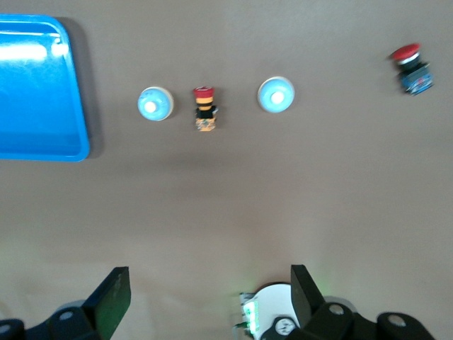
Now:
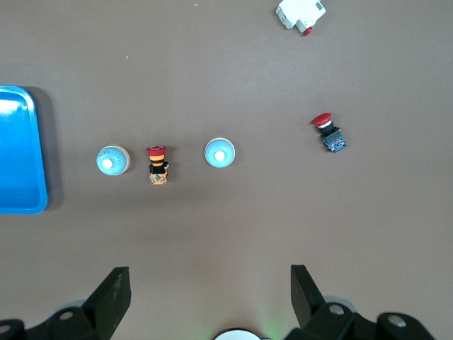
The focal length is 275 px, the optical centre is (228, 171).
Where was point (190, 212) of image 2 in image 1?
[238, 163]
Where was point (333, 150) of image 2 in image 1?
[414, 91]
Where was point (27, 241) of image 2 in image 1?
[72, 189]
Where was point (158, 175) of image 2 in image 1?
[205, 120]
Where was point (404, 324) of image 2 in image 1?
on the gripper
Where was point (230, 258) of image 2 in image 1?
[279, 213]
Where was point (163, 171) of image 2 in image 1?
[210, 115]
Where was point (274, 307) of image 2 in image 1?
[322, 264]
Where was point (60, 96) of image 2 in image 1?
[95, 28]
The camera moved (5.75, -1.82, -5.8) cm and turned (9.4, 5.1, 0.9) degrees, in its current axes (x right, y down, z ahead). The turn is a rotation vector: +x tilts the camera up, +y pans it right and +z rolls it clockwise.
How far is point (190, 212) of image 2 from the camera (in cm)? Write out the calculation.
Same point in image 1: (238, 163)
Lens distortion: small
With the camera's turn undone = (238, 163) rotated by (-9.4, -5.1, -0.9) degrees = (214, 208)
Parallax in x = 214 − 190 = 24 px
Pixels from centre = 214 − 228 = -14 px
Depth = (focal length × move right − pixels from centre × move ahead) / parallax = (275 × 5.75 − (-14) × (-5.8)) / 24 = (1581.25 − 81.2) / 24 = 1500.05 / 24 = 62.5 cm
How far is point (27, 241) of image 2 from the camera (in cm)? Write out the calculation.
Same point in image 1: (72, 189)
Lens distortion: small
With the camera's turn undone = (72, 189) rotated by (-9.4, -5.1, -0.9) degrees = (34, 241)
Parallax in x = 34 − 27 = 7 px, too small to triangulate
Estimated depth ≈ 63.0 cm
